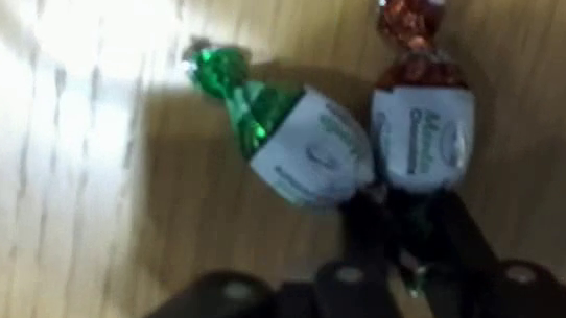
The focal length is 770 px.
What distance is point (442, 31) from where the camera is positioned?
16.2cm

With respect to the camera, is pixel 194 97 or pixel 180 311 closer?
pixel 180 311

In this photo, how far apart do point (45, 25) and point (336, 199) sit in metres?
0.068

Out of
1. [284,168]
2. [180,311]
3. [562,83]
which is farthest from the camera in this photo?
[562,83]

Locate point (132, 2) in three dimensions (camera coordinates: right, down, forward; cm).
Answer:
(-3.0, -3.1, 15.3)

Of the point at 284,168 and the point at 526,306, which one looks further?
the point at 284,168

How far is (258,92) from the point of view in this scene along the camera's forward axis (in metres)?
0.152

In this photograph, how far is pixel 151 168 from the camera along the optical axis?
0.164 m

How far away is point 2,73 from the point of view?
0.505ft

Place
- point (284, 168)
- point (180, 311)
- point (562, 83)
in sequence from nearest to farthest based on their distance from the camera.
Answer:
point (180, 311) < point (284, 168) < point (562, 83)

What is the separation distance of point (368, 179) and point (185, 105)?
1.62 inches

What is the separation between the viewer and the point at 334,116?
0.149 metres

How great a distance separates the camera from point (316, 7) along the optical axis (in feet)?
0.516

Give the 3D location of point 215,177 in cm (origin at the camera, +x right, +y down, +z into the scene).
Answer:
(-1.5, 0.4, 16.7)

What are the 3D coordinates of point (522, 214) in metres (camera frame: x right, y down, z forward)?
(0.055, 0.013, 0.178)

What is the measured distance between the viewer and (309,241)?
6.87 inches

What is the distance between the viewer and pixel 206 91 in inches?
6.24

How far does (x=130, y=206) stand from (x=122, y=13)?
0.042 meters

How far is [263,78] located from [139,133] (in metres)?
0.029

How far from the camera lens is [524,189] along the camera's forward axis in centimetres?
17.6

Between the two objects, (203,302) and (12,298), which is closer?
(203,302)
